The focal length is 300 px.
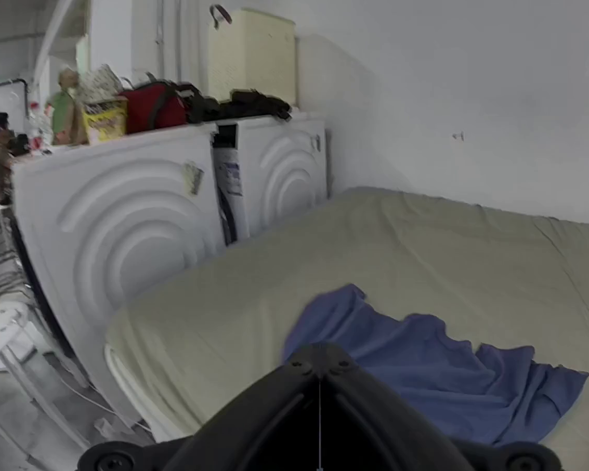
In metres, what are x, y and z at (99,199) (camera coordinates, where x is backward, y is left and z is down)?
(-0.581, 0.446, -0.075)

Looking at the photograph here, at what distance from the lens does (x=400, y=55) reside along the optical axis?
1080 mm

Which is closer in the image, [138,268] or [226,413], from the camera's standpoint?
[226,413]

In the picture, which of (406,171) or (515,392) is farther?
(406,171)

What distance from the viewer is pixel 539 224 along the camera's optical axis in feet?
2.604

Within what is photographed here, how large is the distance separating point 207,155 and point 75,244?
17.22 inches

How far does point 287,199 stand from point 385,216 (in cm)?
40.9

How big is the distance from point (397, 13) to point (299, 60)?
22.65 inches

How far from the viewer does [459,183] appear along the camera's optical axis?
3.710 feet

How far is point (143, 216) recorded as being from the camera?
2.238 ft

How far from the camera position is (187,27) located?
1.430 m

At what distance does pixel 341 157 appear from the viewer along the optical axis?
4.758 feet

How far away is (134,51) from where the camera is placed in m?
1.250

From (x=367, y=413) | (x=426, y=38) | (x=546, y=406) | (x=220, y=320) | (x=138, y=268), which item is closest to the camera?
(x=367, y=413)

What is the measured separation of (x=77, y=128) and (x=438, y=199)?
1.255 meters

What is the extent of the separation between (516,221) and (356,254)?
631 millimetres

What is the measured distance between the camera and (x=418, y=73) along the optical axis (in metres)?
1.067

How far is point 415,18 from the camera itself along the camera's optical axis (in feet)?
3.187

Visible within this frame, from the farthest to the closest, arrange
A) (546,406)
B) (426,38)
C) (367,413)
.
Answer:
(426,38) > (546,406) > (367,413)

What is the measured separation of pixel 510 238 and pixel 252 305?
741 millimetres

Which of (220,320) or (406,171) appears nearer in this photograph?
(220,320)

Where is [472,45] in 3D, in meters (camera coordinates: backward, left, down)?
(-0.879, -0.710, -0.767)

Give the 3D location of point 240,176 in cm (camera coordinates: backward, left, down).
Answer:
(-93.4, 17.7, -19.0)
